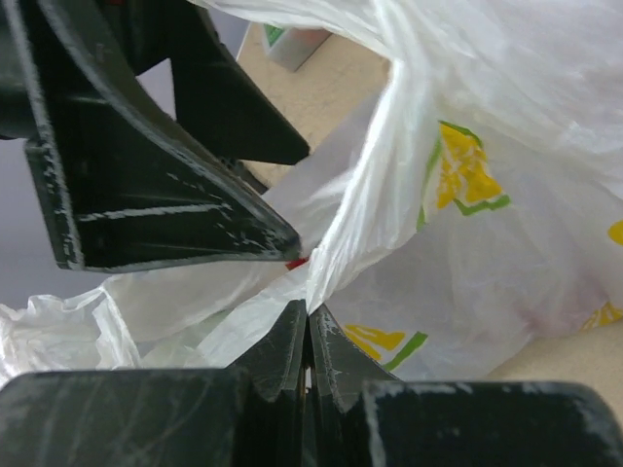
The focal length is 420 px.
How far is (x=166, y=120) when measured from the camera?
13.9cm

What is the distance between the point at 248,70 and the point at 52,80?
0.47 m

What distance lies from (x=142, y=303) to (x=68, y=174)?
80 millimetres

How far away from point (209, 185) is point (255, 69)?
44.7 cm

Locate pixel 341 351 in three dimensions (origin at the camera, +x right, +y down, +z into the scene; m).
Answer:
(0.007, 0.026, 0.094)

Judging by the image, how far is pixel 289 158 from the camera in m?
0.24

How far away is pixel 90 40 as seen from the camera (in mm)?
115

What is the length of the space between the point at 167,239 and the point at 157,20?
0.11 m

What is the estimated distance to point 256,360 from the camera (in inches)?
3.49

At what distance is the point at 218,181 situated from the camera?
147 mm

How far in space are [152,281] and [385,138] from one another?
0.13 metres

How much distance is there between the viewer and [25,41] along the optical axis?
4.33 inches

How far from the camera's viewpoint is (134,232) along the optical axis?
0.16m

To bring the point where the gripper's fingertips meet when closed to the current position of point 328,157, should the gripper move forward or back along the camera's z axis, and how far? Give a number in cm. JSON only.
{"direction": "forward", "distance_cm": 9.1}

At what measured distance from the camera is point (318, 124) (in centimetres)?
43.9

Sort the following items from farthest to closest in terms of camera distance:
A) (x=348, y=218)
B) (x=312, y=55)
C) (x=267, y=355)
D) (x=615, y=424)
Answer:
(x=312, y=55), (x=348, y=218), (x=267, y=355), (x=615, y=424)

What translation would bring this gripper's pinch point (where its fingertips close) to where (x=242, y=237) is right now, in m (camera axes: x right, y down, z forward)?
(-0.025, -0.027, 0.011)

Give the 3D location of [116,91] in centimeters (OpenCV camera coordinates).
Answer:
(-5.5, -4.0, 12.0)

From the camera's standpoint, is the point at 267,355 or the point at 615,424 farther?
the point at 267,355

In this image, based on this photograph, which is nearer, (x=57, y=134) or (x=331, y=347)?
(x=331, y=347)

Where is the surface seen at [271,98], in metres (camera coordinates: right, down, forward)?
(-0.048, -0.162, 0.509)

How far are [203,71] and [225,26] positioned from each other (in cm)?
46.0

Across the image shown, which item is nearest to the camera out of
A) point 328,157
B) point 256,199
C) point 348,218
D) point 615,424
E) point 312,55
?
point 615,424

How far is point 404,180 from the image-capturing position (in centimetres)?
12.7

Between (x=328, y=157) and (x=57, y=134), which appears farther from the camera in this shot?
(x=328, y=157)

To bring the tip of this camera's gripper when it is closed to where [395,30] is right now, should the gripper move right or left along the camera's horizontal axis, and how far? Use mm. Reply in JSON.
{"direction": "right", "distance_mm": 26}

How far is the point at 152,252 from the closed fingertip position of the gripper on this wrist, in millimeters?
63
